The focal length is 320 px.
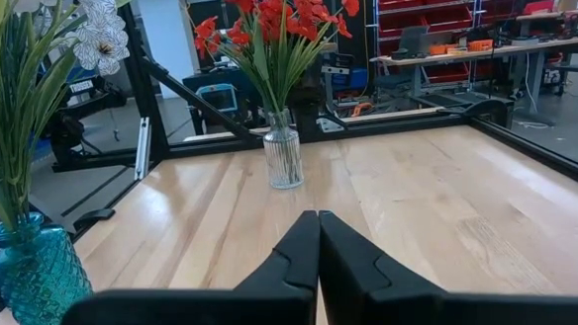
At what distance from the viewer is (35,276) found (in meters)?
0.233

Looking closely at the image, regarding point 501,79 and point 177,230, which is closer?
point 177,230

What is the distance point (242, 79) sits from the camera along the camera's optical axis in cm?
267.1

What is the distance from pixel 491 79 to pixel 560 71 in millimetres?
613

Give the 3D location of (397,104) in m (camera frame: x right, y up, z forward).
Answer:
(1.073, 0.577, 3.163)

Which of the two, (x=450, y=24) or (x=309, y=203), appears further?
(x=450, y=24)

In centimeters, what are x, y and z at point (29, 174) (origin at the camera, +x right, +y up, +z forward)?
(-18.8, -0.9, 22.8)

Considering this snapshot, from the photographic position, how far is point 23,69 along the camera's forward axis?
0.679ft

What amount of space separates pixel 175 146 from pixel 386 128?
0.511 meters

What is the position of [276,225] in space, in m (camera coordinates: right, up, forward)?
(-0.017, -0.086, 0.430)

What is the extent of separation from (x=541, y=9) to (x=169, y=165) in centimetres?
418.2

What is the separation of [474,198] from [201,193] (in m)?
0.425

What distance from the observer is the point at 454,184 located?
472mm

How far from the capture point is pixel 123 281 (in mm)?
362

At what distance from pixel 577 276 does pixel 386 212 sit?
19.4cm

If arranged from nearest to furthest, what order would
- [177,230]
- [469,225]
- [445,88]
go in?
[469,225] → [177,230] → [445,88]

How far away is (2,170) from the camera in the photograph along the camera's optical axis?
0.699 feet

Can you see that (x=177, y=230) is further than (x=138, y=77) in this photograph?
No

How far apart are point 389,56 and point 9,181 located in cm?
334.5

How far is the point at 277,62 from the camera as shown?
466mm

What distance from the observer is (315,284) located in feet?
0.198

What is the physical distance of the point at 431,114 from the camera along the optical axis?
76.8cm

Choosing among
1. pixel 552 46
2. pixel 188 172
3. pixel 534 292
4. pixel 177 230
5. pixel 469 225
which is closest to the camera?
pixel 534 292
